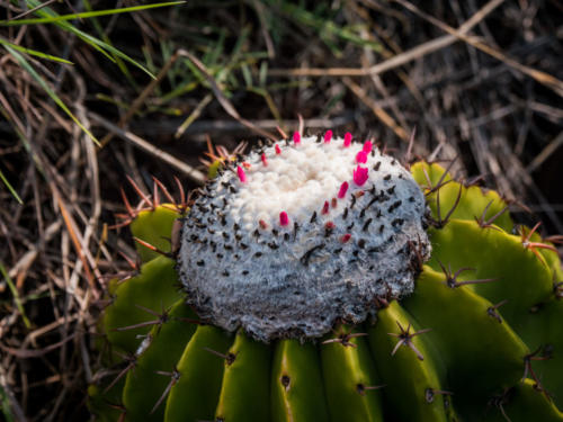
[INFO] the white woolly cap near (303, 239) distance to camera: 255 mm
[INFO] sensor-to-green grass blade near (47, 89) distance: 270 mm
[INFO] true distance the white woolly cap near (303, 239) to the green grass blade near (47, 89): 104 mm
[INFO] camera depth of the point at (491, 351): 258 mm
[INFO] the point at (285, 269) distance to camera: 254 mm
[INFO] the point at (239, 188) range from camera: 275 mm
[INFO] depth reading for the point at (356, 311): 256 mm
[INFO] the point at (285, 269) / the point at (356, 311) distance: 27 mm
